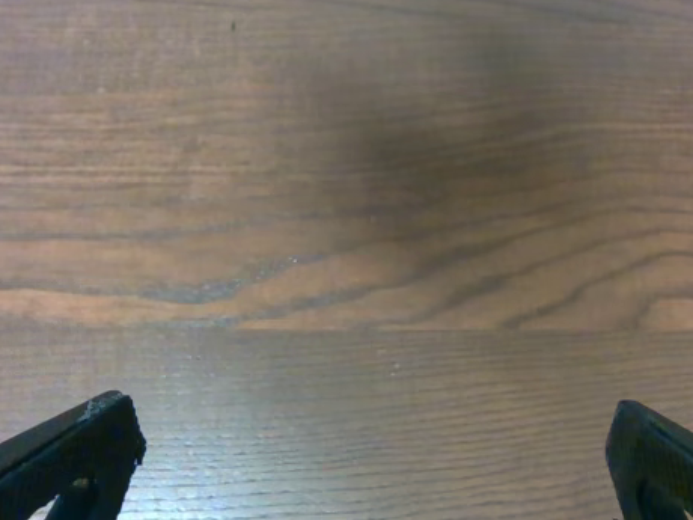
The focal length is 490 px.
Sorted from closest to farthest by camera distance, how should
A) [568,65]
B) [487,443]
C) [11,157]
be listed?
[487,443] < [11,157] < [568,65]

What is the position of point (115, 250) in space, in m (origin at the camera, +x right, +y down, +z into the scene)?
(-0.123, -0.005, 0.265)

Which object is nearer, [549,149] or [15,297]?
[15,297]

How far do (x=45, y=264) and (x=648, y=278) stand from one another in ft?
1.086

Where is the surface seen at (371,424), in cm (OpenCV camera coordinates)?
(1.3, 8.5, 25.2)

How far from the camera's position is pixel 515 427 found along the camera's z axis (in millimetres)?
253

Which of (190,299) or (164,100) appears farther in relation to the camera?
(164,100)

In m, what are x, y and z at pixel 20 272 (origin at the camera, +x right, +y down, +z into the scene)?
(-0.171, 0.006, 0.261)

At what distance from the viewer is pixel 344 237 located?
0.270 meters

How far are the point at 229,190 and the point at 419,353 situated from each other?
0.448 ft

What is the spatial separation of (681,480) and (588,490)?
21.2cm

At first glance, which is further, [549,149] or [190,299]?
[549,149]

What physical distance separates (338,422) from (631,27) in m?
0.302

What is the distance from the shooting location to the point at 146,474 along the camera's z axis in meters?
0.244

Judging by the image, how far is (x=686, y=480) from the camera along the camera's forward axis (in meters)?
0.069

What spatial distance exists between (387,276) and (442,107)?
0.351 feet

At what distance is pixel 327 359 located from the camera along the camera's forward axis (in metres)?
0.257

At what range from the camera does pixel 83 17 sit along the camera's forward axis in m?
0.291

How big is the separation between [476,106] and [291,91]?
110mm

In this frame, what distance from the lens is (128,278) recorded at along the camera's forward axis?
262 millimetres

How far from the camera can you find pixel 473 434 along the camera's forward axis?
252mm

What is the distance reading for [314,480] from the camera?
0.805 feet

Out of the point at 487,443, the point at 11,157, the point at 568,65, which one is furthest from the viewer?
the point at 568,65
